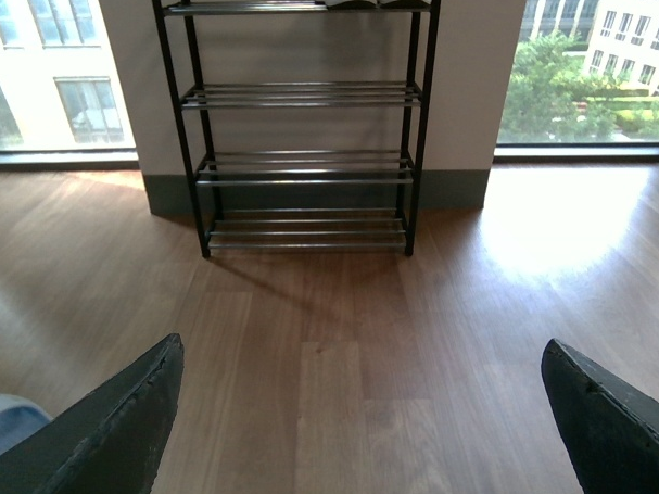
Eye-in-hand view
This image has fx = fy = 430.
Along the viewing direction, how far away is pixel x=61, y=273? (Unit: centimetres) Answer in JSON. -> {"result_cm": 96}
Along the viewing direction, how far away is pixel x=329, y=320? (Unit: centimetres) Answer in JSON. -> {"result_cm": 84}
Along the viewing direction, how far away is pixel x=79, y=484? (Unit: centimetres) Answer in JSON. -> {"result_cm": 6}
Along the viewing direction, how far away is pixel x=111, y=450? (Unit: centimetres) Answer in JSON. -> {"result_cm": 7}
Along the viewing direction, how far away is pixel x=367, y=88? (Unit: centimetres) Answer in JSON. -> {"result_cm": 101}
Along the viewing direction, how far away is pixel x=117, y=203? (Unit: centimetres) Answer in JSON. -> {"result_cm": 126}
